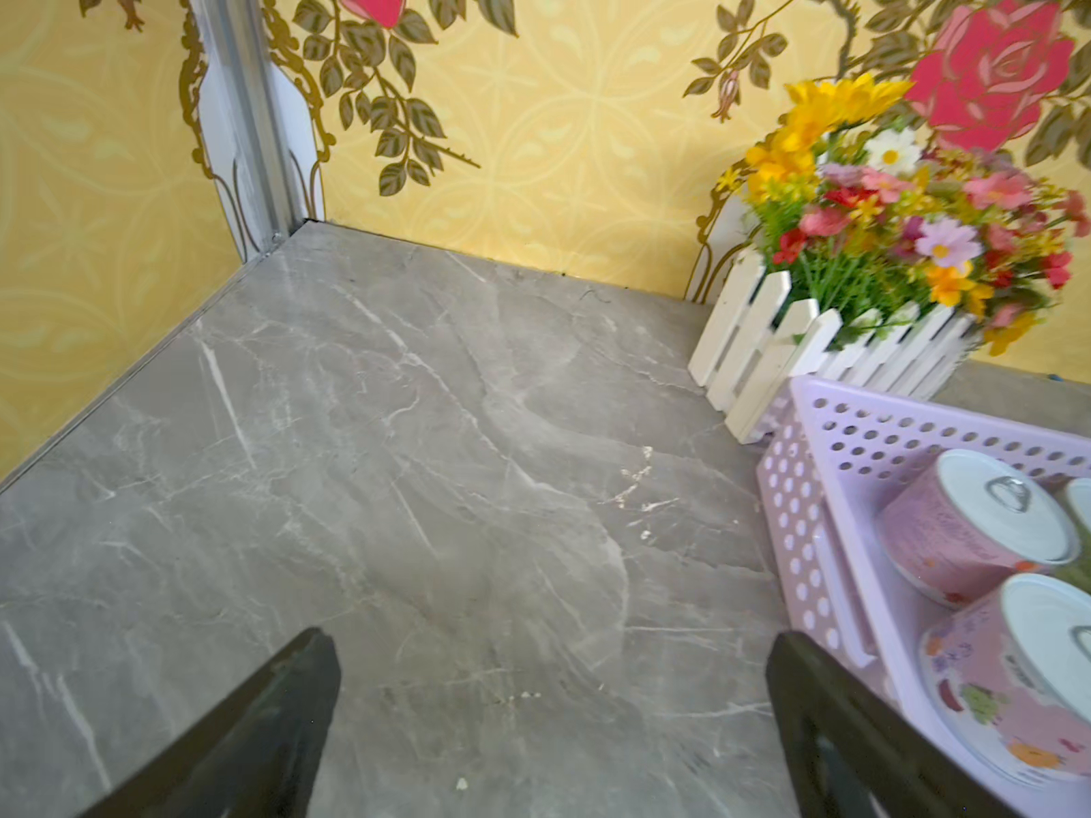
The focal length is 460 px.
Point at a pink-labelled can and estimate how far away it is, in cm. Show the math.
Position in the image: (972, 526)
Opposite edges: (918, 589), (1033, 482)
Size in pixels = sqrt((1033 - 918)^2 + (589 - 482)^2) = 157 px
Real size: about 9.7 cm
Depth = focal length * real size / size in pixels = 460 * 9.7 / 157 = 28.4 cm
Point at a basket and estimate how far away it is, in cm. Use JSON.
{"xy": [853, 441], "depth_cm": 32.0}
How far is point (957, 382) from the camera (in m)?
0.486
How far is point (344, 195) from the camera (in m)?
0.509
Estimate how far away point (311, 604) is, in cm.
23.7
